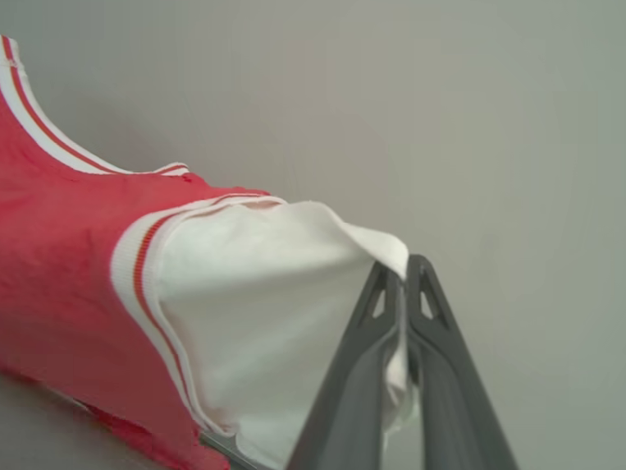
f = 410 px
Which of the spot at 394,104 and the spot at 229,181 is at the front, depth-wise? Tell me briefly. Answer: The spot at 394,104 is in front.
Determine whether the spot at 433,209 is located at a distance greater than 180 mm from the camera. Answer: yes
How far does the spot at 158,18 lie from the point of view of this shot? Tell me briefly. Answer: Maybe 352 mm.
In this picture, how far from the camera is the spot at 578,458? Tell me briefly. Answer: 343 mm from the camera.
